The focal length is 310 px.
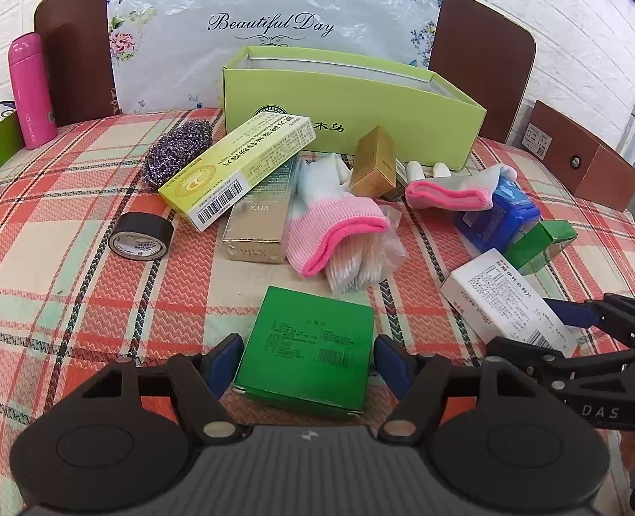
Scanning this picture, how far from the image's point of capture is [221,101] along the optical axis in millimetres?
403

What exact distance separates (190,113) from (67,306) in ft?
1.040

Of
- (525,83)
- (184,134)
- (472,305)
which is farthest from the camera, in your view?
(525,83)

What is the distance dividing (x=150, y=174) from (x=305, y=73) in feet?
0.545

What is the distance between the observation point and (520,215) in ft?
0.675

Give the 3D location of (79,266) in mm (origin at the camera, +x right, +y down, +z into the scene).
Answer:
(-174, 5, 173)

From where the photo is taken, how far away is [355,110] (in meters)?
0.277

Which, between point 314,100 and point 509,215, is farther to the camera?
point 314,100

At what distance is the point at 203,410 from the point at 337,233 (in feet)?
0.448

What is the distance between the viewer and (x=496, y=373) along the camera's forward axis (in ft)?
0.254

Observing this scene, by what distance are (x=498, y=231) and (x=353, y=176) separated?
0.132 m

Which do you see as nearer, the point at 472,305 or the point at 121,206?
the point at 472,305

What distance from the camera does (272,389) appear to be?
0.381 feet

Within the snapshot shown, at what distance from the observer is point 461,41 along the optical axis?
353 mm

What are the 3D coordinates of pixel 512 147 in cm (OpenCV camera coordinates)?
(37.7, -21.6, 47.5)

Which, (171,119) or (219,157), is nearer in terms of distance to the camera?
(219,157)

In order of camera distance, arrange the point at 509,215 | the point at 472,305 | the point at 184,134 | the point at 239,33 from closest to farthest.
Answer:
the point at 472,305 < the point at 509,215 < the point at 184,134 < the point at 239,33

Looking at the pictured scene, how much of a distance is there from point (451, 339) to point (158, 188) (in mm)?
257

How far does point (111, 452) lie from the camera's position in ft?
0.141

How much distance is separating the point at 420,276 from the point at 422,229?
0.184 feet

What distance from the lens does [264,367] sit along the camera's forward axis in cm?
12.3

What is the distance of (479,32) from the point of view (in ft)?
1.106

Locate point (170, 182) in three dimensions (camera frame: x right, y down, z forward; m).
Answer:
(-0.118, -0.062, 0.221)
